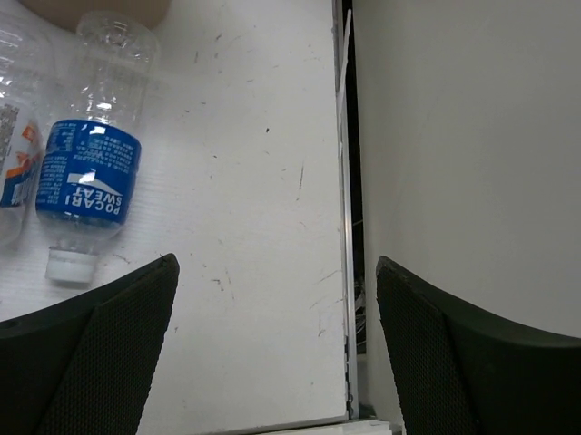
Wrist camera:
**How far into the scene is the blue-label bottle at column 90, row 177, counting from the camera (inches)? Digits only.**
9.7

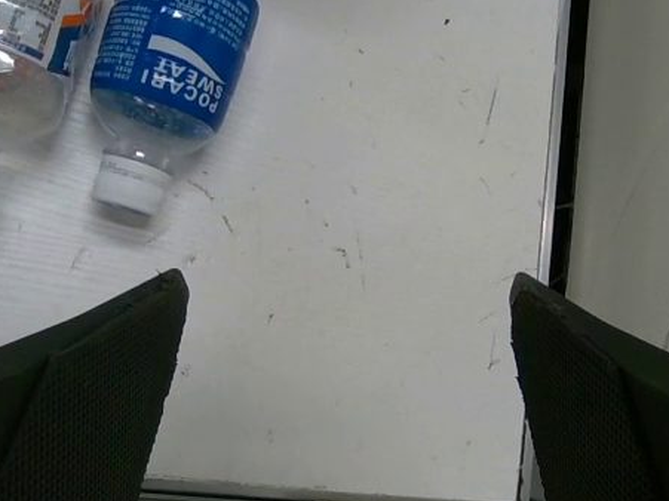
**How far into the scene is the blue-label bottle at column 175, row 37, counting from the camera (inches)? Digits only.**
9.8

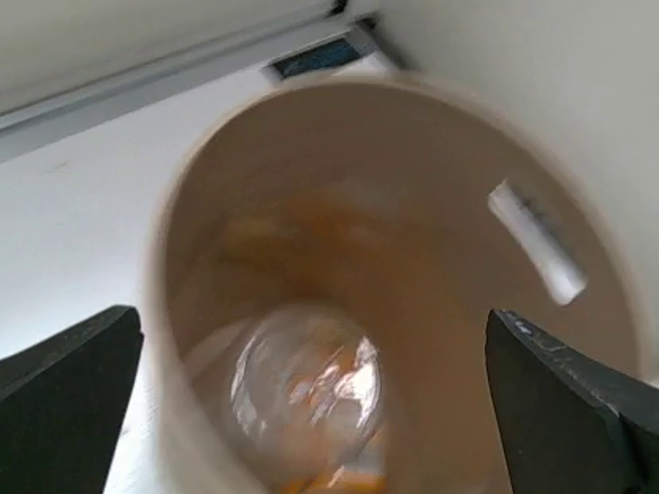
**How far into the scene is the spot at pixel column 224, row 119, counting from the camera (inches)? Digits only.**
8.7

